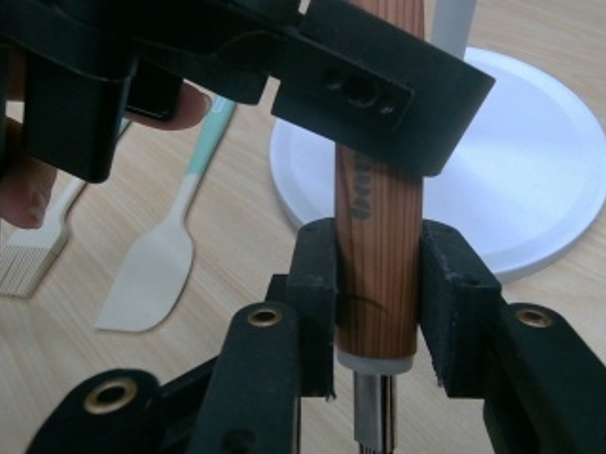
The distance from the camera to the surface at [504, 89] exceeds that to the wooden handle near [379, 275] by 7.5 inches.
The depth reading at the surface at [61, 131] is 3.7 inches.
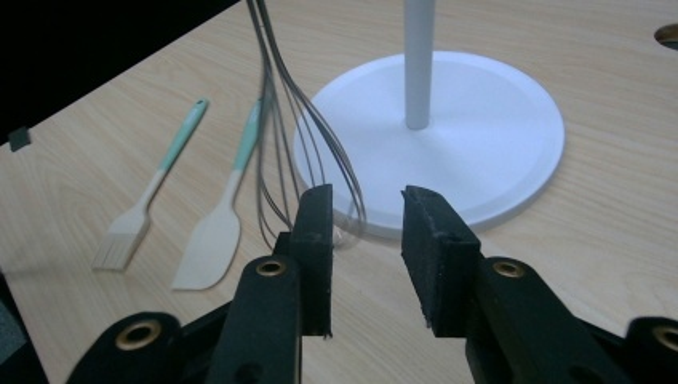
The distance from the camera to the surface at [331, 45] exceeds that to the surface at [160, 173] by 3.7 inches.
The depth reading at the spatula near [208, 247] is 10.1 inches.
